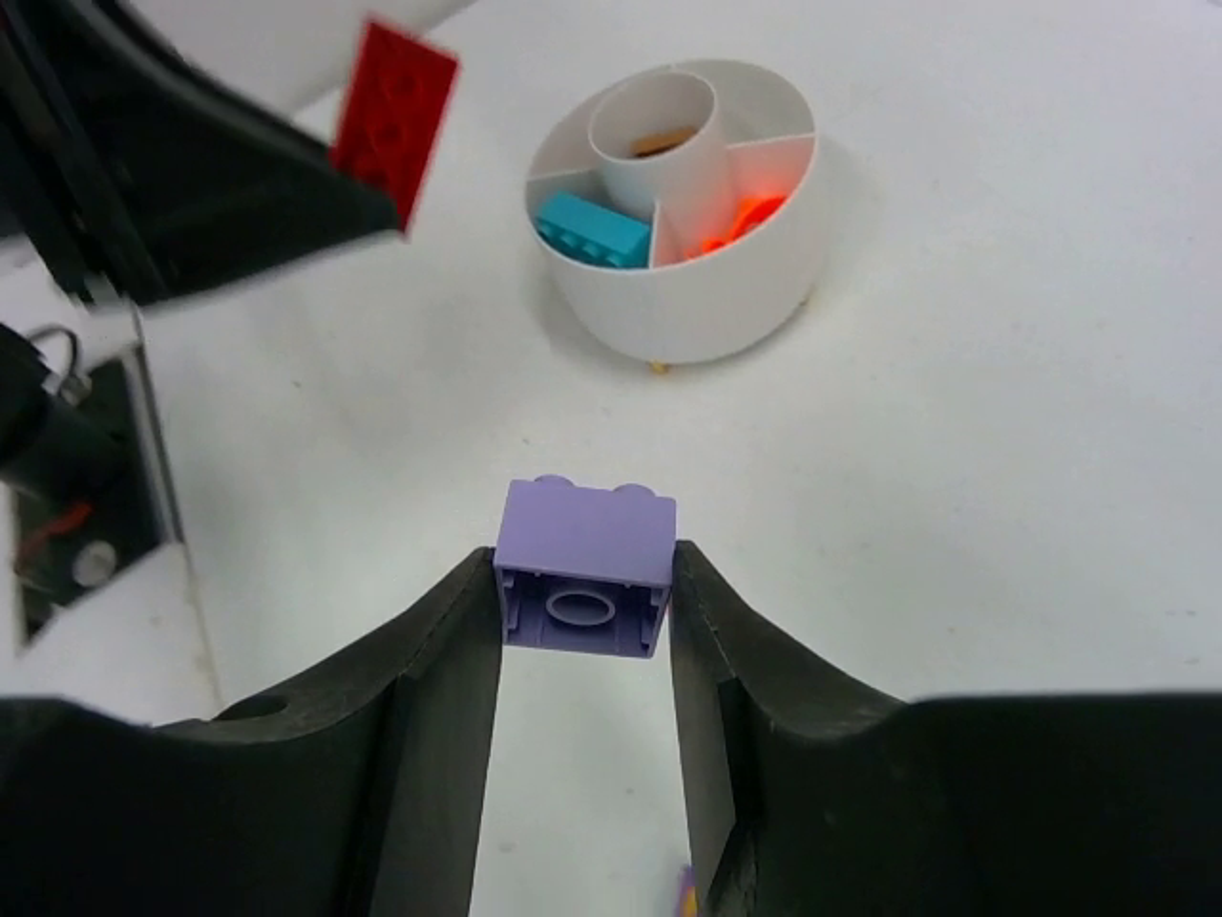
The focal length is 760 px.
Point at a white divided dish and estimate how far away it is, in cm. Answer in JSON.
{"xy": [694, 306], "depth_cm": 35.6}
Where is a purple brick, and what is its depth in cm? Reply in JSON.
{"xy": [583, 554], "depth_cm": 13.7}
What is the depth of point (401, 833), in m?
0.073
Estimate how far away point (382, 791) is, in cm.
6.7
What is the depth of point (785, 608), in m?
0.343
